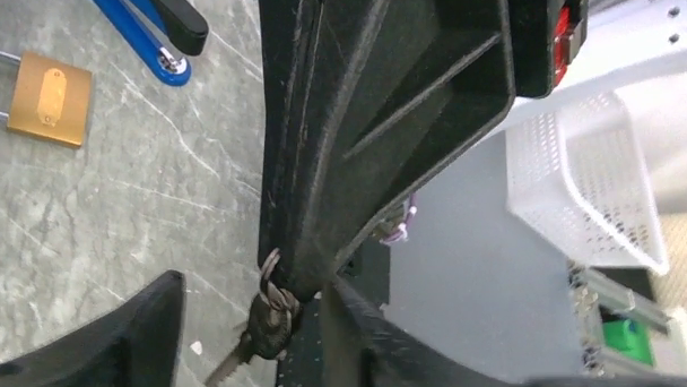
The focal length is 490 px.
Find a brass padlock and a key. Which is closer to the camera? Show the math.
Brass padlock: at (52, 87), depth ~ 35.6 cm
Key: at (275, 306), depth ~ 12.2 cm
Comparison: 12.2 < 35.6
Answer: key
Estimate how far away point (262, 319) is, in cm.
12.5
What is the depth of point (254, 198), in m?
0.45
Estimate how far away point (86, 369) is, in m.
0.08
